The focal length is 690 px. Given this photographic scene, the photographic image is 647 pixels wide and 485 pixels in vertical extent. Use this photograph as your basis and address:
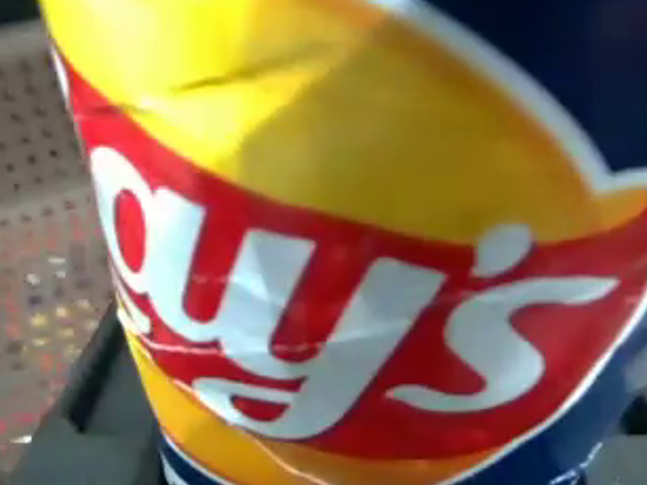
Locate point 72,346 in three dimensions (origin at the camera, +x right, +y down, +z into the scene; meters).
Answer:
(-0.104, 0.043, 0.280)

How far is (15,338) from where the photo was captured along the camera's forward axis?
0.283 meters

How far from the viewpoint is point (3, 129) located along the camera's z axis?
0.307 metres

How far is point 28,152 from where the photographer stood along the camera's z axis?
0.317m

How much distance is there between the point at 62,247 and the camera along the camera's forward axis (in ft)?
1.022

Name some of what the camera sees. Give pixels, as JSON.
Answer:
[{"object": "can", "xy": [420, 230]}]

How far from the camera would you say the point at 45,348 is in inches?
10.98

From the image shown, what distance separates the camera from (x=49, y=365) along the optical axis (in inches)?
10.80

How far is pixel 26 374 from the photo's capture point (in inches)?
10.72

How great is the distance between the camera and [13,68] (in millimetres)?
297
